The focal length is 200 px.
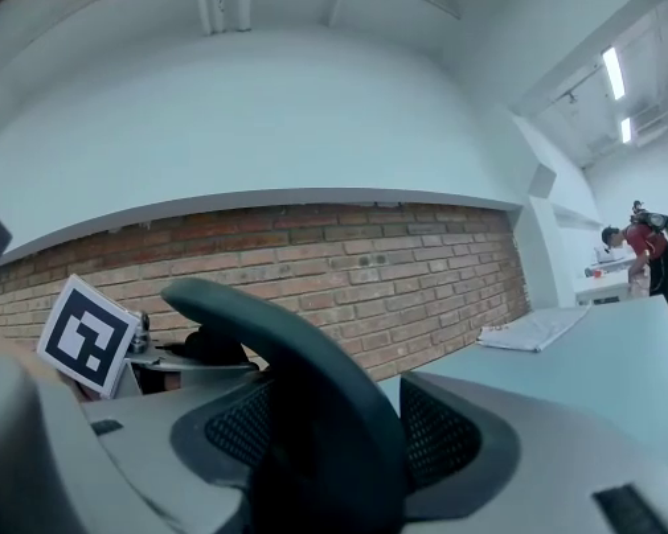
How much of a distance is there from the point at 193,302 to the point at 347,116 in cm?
87.3

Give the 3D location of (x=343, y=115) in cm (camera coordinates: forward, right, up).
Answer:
(68.1, 3.3, 60.2)

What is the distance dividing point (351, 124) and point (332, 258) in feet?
1.731

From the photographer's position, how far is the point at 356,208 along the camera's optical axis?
2.475ft

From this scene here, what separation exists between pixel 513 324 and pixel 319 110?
1329 mm

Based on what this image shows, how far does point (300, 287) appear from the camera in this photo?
64.2 centimetres

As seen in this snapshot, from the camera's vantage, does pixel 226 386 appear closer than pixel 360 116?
Yes

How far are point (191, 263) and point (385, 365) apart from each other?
2.431 ft

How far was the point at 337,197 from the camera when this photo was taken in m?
0.665

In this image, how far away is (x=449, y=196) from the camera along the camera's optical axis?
0.749m

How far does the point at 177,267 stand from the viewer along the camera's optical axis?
559 mm

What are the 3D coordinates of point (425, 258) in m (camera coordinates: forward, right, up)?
(0.781, 0.379, 0.037)

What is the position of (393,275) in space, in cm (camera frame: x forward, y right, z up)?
(72.9, 22.4, -3.2)

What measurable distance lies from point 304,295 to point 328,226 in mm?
261

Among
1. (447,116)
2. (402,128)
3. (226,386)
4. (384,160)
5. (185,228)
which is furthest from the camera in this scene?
(447,116)

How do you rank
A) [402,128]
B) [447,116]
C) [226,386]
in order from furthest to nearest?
[447,116]
[402,128]
[226,386]

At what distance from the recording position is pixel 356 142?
26.13 inches

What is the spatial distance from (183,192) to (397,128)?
84.5cm

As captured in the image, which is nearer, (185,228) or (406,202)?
(185,228)

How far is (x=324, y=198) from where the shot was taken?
657mm

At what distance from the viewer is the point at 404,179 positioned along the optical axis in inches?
26.72

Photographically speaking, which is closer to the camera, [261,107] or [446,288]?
[261,107]

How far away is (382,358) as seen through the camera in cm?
64.6
